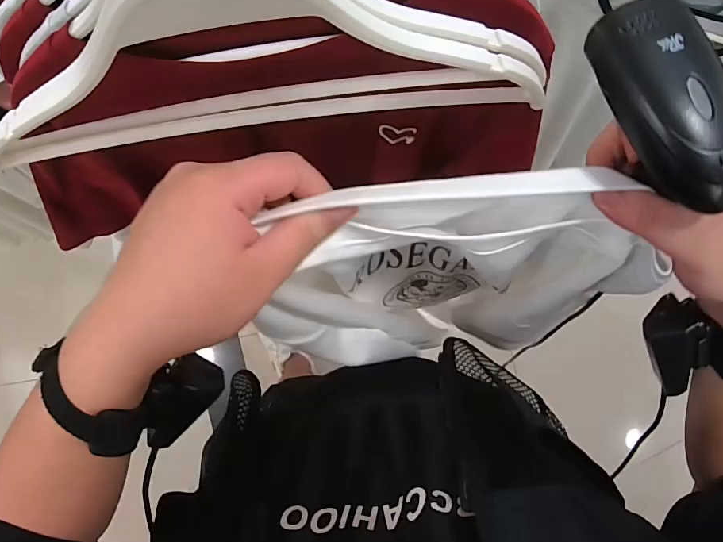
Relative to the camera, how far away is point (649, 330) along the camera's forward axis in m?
0.26

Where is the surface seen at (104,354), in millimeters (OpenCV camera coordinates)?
(-120, 41, 206)

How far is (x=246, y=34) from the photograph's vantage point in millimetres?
273

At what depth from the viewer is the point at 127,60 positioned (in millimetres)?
274

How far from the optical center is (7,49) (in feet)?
0.84

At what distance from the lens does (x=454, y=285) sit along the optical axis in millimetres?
417

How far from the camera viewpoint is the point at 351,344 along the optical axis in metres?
0.40

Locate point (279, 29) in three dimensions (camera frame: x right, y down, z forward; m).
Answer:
(-0.046, -0.152, 0.277)

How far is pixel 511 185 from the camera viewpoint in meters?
0.23

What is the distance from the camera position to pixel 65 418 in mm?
214

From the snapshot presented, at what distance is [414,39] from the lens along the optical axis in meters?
0.21
